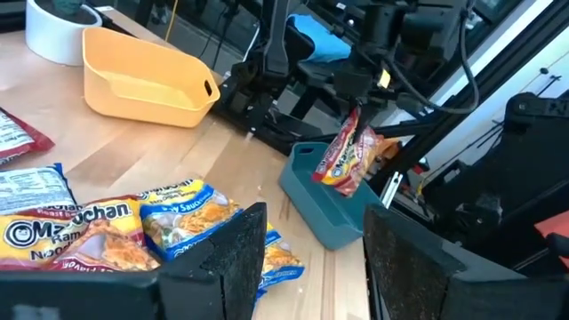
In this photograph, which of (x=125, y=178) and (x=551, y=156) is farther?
(x=551, y=156)

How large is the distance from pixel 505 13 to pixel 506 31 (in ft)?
1.073

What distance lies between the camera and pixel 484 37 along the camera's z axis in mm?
3100

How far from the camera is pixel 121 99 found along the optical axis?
1.411ft

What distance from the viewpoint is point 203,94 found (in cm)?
56.8

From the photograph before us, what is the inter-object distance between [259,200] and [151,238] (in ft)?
0.726

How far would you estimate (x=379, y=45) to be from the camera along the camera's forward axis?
1.337 ft

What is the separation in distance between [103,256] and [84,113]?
29.1 cm

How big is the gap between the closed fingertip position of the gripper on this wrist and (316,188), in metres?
0.490

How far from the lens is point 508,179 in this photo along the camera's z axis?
242.6cm

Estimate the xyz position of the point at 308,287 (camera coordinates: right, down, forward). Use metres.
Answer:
(0.031, 0.186, 0.430)

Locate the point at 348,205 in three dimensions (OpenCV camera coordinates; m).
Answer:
(0.126, 0.088, 0.594)

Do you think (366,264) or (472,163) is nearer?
(366,264)

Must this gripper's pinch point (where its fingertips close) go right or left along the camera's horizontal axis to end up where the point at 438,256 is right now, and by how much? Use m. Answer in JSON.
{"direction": "right", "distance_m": 0.024}

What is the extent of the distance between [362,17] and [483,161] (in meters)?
2.942

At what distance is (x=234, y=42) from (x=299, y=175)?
127.70 inches

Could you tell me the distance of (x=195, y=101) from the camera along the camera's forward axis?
1.904ft

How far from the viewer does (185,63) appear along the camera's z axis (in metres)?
0.563

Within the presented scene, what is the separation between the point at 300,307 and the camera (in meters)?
0.398

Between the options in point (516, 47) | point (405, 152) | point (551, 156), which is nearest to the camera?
point (516, 47)

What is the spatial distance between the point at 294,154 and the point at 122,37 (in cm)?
36.1

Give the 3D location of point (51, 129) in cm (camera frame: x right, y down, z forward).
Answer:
(-31.8, -4.6, 38.4)

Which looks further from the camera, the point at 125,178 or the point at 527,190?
the point at 527,190

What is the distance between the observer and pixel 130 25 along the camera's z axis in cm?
68.1

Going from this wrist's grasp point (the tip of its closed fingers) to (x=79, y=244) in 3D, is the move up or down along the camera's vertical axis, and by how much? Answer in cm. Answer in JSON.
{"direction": "down", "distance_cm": 5.0}

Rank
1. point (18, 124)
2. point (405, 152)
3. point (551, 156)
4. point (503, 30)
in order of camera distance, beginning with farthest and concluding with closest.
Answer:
1. point (503, 30)
2. point (551, 156)
3. point (405, 152)
4. point (18, 124)

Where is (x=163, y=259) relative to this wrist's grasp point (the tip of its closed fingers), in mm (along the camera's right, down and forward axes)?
(-143, 83, 197)
